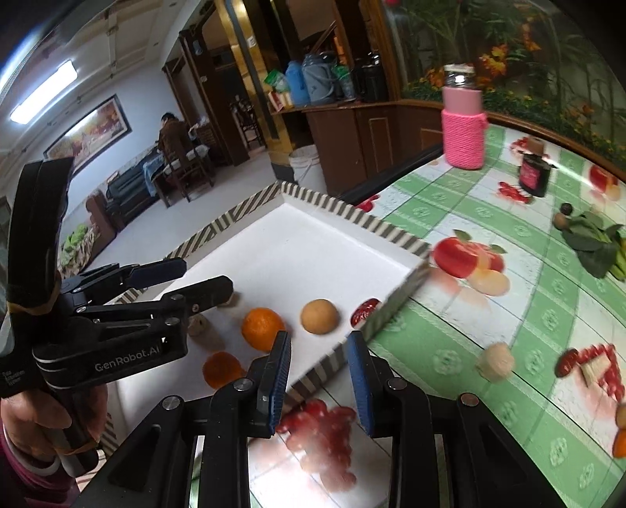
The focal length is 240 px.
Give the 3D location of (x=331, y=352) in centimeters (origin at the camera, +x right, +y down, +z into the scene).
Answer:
(1.0, 4.4, 13.8)

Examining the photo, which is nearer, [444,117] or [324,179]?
[444,117]

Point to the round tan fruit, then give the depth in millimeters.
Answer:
[320, 315], 175 millimeters

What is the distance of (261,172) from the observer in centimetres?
266.7

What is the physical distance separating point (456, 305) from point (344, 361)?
0.11 meters

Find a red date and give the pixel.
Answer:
(365,308)

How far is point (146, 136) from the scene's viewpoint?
3133 mm

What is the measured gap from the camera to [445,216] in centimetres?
26.1

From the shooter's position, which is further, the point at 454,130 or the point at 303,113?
the point at 303,113

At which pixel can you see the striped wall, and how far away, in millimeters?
[391, 304], 166 millimeters

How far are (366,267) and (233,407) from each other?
0.598ft

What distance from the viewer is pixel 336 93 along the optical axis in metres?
1.17

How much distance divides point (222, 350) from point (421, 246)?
0.630ft

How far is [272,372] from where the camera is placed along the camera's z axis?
0.282 feet

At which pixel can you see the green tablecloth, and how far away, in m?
[450,312], 0.180 m

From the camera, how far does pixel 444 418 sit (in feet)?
0.20

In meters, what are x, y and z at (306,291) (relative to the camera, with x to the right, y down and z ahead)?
(-0.007, 0.012, 0.221)

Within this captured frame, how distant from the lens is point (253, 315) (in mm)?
178

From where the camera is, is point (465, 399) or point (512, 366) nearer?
point (465, 399)

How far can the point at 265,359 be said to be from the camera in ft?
0.32

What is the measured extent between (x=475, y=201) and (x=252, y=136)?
173.81 inches
